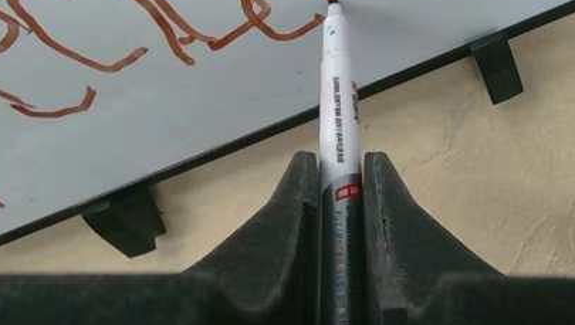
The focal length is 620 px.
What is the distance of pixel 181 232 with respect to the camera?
0.901 feet

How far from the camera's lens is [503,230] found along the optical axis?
0.241 m

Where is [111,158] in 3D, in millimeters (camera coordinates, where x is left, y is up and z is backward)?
(65, 2, -239)

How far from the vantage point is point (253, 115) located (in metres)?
0.230

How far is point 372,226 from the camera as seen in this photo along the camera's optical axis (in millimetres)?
99

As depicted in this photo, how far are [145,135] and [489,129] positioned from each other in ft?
0.436

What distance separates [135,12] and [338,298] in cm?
12.9

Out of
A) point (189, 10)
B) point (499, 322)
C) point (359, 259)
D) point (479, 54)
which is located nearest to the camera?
point (499, 322)

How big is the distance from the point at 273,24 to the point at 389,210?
0.361 ft

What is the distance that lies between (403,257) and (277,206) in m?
0.030

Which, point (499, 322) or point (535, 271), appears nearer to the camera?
point (499, 322)

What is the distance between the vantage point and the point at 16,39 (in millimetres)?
193

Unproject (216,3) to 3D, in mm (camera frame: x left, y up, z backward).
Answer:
(22, 49, -190)

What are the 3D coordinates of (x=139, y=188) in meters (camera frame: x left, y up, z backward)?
(0.058, -0.010, -0.255)

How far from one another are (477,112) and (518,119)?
0.054 feet

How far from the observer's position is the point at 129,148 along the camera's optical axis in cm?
23.6

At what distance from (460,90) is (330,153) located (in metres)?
0.126

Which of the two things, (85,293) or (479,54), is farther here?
(479,54)

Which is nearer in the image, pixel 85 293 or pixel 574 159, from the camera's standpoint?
pixel 85 293

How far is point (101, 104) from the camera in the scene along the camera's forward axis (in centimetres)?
21.7

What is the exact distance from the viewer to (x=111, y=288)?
0.120 feet

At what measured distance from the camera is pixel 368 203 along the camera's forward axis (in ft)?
0.359

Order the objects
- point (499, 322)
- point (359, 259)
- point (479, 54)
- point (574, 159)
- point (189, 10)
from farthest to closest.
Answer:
point (574, 159) > point (479, 54) > point (189, 10) > point (359, 259) > point (499, 322)
